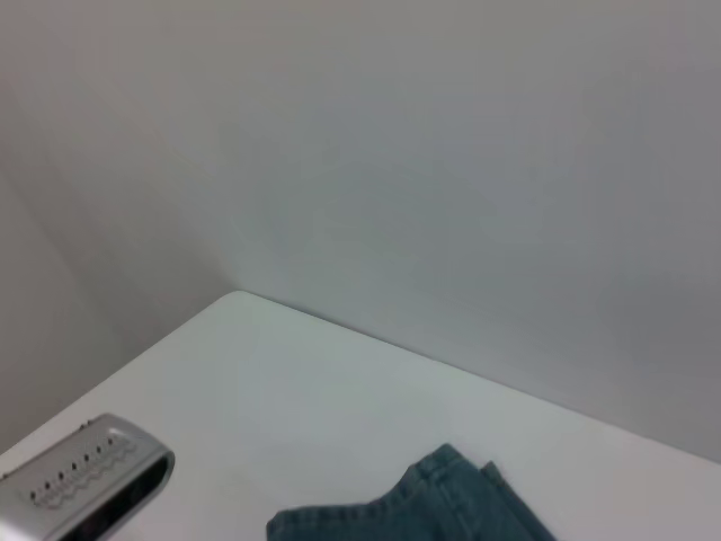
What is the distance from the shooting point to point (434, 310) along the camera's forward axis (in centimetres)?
63.3

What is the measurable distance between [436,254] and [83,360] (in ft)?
4.042

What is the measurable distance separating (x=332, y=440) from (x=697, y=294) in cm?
35.6

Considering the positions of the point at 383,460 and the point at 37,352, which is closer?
the point at 383,460

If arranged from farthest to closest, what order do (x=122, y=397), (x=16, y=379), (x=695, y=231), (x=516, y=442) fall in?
(x=16, y=379), (x=122, y=397), (x=516, y=442), (x=695, y=231)

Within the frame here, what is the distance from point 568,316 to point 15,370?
4.234ft

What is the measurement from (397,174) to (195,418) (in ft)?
1.235

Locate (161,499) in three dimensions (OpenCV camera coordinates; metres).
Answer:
(-0.198, 0.218, 0.658)

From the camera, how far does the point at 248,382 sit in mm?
770

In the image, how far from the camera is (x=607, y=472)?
1.683 ft

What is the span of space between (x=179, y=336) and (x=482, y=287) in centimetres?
50.2

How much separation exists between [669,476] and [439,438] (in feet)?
0.610

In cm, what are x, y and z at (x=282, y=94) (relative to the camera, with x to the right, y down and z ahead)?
(-7.5, -15.4, 59.2)

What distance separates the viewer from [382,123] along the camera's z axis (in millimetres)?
525

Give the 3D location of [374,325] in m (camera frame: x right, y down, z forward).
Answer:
(0.007, 0.057, 0.734)

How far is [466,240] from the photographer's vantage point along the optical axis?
1.766 feet

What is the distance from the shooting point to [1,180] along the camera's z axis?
138.7 centimetres

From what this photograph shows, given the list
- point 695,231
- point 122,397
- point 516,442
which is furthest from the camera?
point 122,397

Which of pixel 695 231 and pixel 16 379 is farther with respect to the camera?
pixel 16 379

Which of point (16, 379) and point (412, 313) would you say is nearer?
point (412, 313)

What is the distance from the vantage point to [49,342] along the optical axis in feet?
4.859

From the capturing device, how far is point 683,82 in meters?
0.351

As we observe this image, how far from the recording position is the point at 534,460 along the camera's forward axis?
545 millimetres
